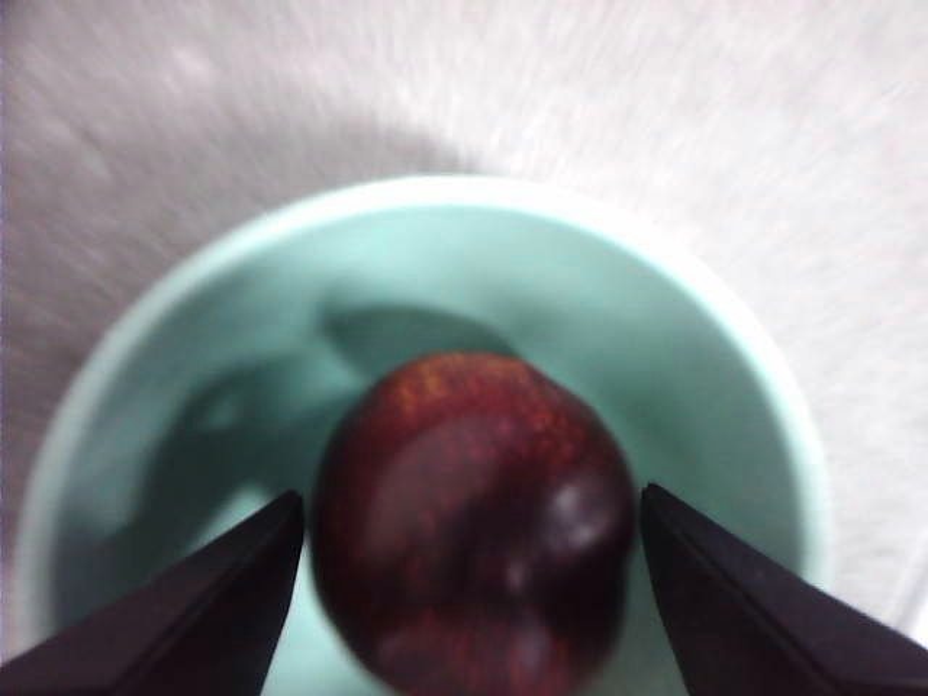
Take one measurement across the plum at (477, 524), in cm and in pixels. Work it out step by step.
Actual span ≈ 5.3 cm
Endpoints: (312, 524), (634, 524)
Apparent span = 634 - 312 = 322 px
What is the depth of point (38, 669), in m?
0.070
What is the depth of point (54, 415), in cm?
14.3
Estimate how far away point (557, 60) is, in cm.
15.2
